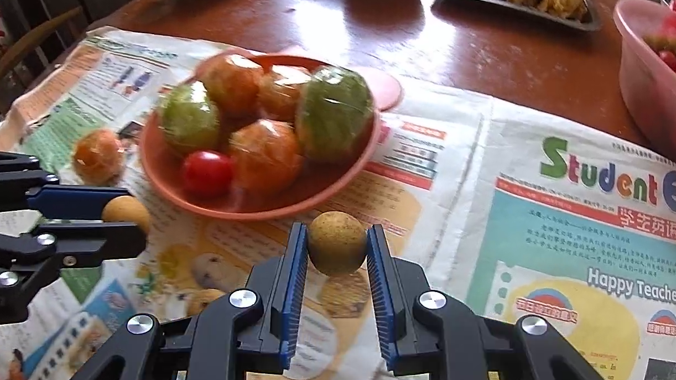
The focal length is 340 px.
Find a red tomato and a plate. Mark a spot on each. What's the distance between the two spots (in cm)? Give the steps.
Red tomato: at (206, 172), depth ≈ 17.7 cm
Plate: at (163, 157), depth ≈ 20.0 cm
Difference in the image plane ≈ 4.2 cm
Depth difference = 20.0 - 17.7 = 2.3 cm
Straight-line distance = sqrt(difference in the image plane^2 + depth difference^2) = sqrt(4.2^2 + 2.3^2) = 4.8 cm
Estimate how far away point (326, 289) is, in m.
0.15
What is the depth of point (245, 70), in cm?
21.2
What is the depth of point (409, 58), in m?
0.27
